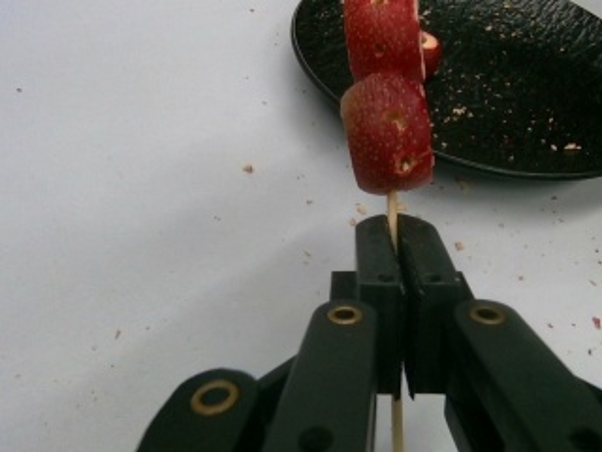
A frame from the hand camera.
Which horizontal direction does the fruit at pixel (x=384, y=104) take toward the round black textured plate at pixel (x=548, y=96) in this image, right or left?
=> right
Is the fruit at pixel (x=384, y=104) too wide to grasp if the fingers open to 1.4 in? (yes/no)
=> No
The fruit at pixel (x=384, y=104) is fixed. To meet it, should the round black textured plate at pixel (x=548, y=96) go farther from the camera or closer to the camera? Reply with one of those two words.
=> closer
